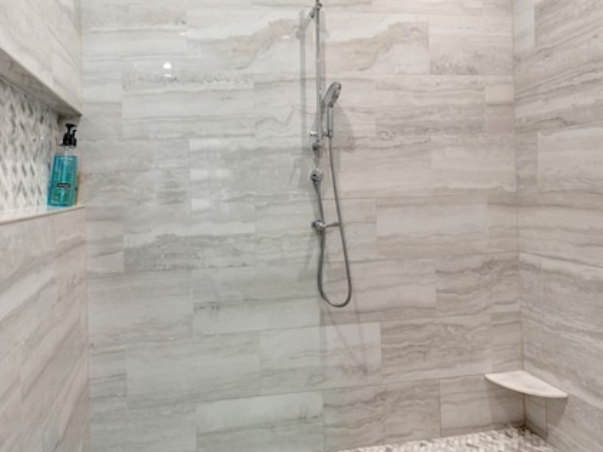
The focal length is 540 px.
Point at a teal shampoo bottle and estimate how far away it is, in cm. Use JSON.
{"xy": [65, 170], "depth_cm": 150.3}
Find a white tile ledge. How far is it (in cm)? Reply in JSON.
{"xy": [526, 384], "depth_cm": 172.7}
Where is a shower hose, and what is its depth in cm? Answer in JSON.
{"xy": [322, 235], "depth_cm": 172.1}
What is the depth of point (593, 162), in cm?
155.0
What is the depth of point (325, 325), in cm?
172.6
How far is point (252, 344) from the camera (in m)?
1.690
